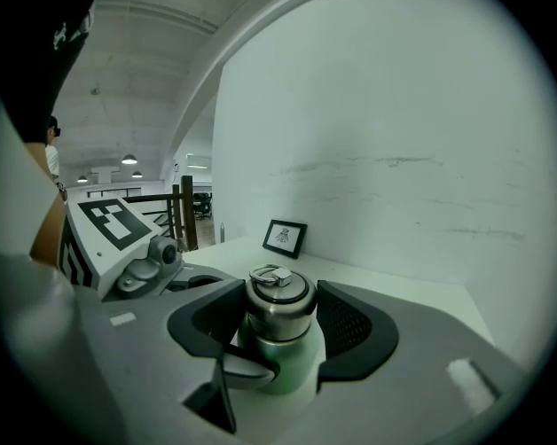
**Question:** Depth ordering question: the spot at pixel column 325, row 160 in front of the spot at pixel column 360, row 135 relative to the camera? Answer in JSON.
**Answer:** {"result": false}

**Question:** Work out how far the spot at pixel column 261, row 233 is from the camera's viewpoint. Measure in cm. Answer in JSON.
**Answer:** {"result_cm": 57.3}

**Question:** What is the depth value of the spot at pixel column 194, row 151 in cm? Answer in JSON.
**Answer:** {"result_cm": 321.3}

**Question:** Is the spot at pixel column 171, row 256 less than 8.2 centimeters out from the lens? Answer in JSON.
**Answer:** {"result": false}

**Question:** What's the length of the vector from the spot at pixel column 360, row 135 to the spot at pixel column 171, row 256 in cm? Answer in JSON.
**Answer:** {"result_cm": 43.5}

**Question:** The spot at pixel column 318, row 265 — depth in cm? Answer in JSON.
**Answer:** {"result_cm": 36.4}

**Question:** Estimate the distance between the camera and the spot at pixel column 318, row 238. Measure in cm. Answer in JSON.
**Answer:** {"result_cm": 40.3}

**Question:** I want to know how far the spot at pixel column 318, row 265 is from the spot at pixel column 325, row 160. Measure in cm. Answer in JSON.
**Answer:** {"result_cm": 30.2}

